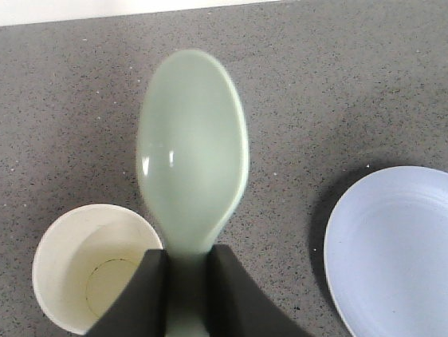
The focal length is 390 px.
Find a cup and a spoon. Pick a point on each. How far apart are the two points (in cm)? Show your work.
Cup: at (88, 255), depth ≈ 34.9 cm
Spoon: at (191, 148), depth ≈ 12.1 cm
Difference across the image ≈ 11.8 cm
Depth difference = 34.9 - 12.1 = 22.8 cm
Total distance = √(difference across the image² + depth difference²) = √(11.8² + 22.8²) = 25.7 cm
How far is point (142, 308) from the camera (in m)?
0.083
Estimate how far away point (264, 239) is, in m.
0.409
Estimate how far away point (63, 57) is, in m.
0.490
